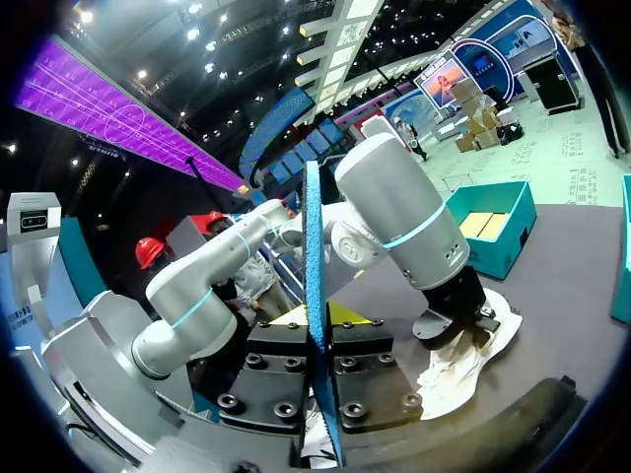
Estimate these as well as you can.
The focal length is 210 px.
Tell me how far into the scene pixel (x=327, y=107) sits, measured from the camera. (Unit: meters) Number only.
7.8
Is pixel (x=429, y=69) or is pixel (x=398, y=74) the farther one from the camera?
pixel (x=398, y=74)
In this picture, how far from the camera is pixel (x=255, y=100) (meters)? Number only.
6.4
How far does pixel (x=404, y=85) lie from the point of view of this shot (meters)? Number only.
7.1
